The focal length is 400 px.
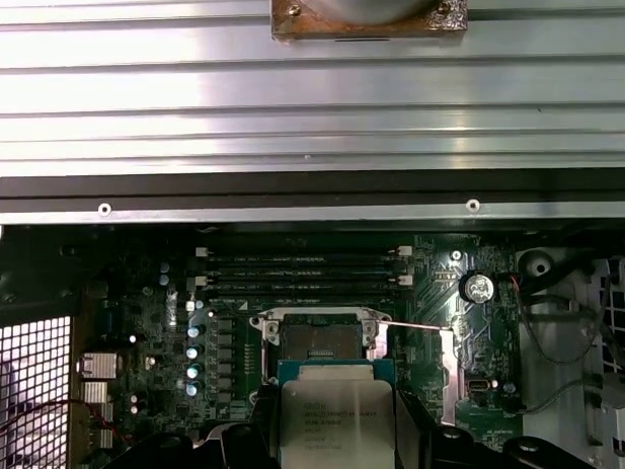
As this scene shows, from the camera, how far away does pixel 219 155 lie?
32.9cm

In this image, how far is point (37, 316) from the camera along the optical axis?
227 mm

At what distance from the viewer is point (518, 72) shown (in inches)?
12.91

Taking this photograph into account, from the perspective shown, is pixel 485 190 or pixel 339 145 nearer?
pixel 485 190

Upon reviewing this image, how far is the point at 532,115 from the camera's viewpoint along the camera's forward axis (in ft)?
1.066

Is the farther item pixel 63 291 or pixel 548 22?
pixel 548 22

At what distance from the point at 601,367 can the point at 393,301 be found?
160 millimetres

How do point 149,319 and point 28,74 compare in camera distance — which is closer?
point 149,319

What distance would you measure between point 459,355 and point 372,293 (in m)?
0.077

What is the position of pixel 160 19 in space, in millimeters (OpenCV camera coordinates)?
(-129, -183, 340)

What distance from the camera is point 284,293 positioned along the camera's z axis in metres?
0.293

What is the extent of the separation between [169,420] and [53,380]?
85 millimetres

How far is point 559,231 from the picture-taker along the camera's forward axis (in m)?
0.248

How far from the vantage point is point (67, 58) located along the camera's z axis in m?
0.341

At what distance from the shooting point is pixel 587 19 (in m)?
0.328

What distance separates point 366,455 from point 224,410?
0.170 metres

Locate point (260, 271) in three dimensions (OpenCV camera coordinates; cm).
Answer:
(-3.8, 2.8, 29.4)
